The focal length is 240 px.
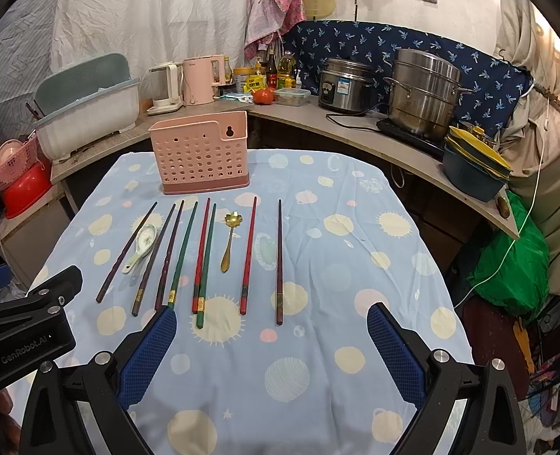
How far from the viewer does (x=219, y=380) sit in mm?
197

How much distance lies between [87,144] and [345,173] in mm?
841

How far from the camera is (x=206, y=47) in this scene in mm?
926

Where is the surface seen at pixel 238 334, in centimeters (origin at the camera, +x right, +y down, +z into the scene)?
(-4.6, 11.9, 24.3)

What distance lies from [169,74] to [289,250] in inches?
34.36

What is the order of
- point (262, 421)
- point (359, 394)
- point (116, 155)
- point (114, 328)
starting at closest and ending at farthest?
point (262, 421) < point (359, 394) < point (114, 328) < point (116, 155)

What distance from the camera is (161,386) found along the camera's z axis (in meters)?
0.181

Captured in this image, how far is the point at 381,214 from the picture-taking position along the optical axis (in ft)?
1.352

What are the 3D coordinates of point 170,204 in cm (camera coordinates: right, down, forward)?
(-21.4, -4.8, 42.7)

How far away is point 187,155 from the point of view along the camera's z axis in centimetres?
40.7

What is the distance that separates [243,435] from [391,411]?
0.495 ft

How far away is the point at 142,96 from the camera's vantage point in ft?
2.726

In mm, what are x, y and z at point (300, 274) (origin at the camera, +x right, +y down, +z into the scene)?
(27, 63, 310)

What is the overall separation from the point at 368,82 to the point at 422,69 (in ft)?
1.137

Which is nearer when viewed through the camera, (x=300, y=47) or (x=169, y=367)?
(x=169, y=367)

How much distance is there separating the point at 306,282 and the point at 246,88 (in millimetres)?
1095

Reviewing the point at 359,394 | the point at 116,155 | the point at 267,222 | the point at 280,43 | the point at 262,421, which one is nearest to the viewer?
the point at 262,421

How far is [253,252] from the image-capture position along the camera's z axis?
0.340 m

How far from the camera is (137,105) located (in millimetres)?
640

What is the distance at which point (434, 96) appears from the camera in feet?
1.897

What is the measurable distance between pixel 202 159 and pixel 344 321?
36.4cm

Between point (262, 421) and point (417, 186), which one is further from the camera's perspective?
point (417, 186)
